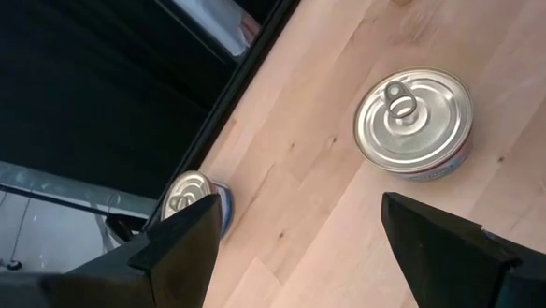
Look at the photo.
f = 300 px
Question: Please tell me the depth of pixel (308, 154) as seen from the camera.
Answer: 328 mm

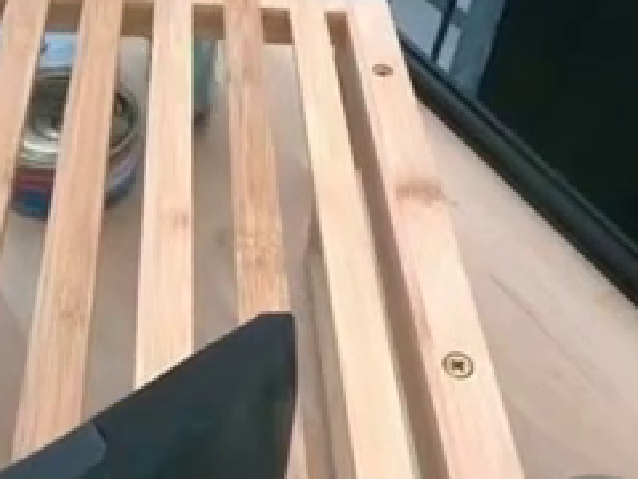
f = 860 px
Question: Please tell me the depth of pixel (360, 14) as seen from the camera.
Answer: 365 mm

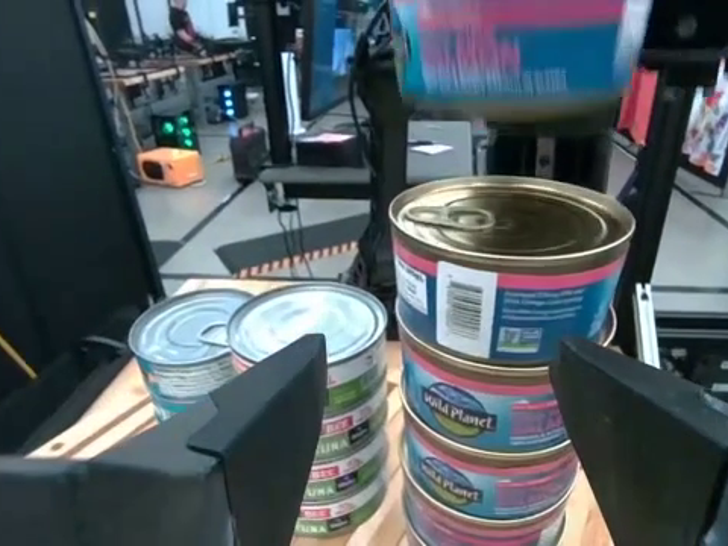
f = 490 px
Question: Please tell me the depth of pixel (583, 328) as seen from the camera.
Answer: 159 mm

